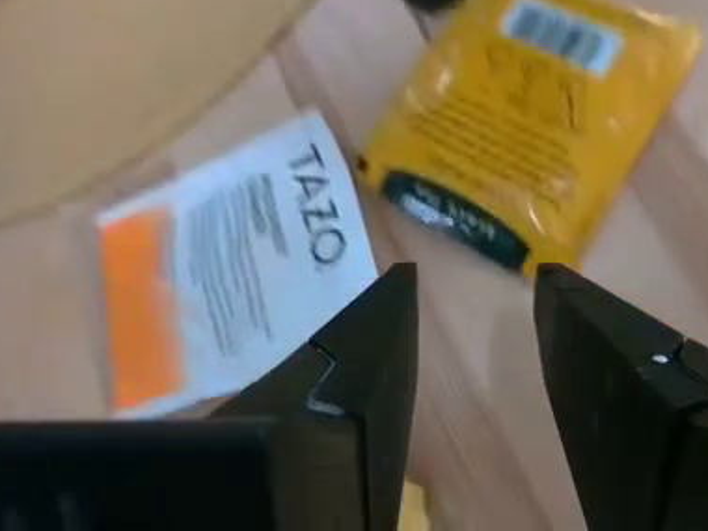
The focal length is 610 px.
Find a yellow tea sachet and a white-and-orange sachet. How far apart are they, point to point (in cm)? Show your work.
Yellow tea sachet: pixel (537, 131), depth: about 15.2 cm
White-and-orange sachet: pixel (228, 280), depth: about 16.6 cm
Offset across the image: about 9.1 cm
Depth offset = 16.6 - 15.2 = 1.4 cm
Straight-line distance = sqrt(offset across the image^2 + depth offset^2) = sqrt(9.1^2 + 1.4^2) = 9.2 cm
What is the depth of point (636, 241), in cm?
14.2
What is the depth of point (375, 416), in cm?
6.1
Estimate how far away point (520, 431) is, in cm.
13.8
